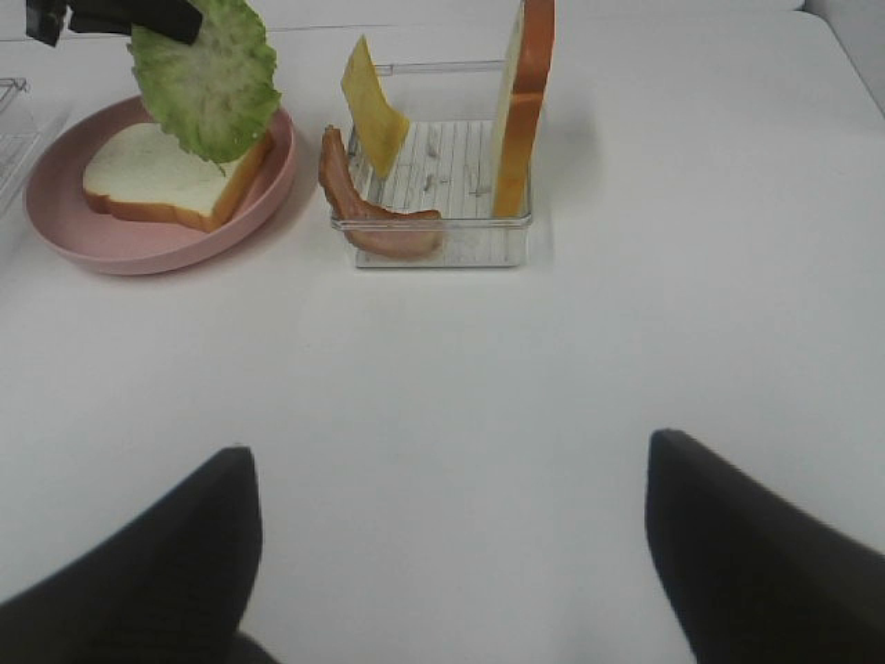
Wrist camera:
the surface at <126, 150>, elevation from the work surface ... 0.022 m
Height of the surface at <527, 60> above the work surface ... 0.121 m
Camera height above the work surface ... 0.349 m
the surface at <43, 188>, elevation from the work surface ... 0.019 m
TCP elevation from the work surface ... 0.237 m
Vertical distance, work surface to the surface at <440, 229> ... 0.037 m
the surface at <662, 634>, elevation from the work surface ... 0.000 m
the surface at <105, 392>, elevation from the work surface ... 0.000 m
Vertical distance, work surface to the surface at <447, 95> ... 0.019 m
